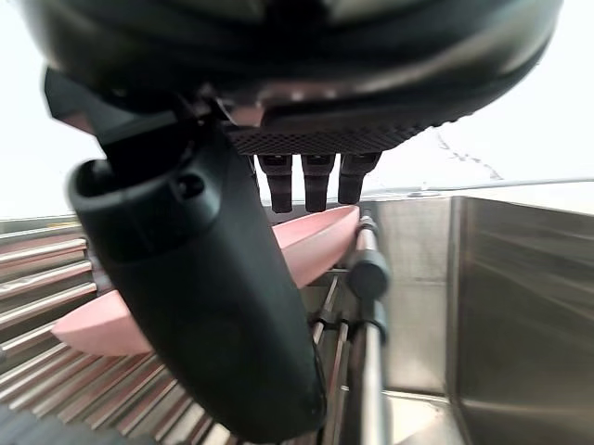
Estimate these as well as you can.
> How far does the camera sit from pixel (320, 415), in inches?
About 3.3 in.
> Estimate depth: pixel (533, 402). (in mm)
About 186 mm.
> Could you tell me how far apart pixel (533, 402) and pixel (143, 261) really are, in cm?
About 25.7 cm.
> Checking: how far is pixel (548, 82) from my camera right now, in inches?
About 12.6 in.
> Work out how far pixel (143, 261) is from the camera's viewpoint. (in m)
About 0.050 m.
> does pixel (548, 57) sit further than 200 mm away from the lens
Yes.
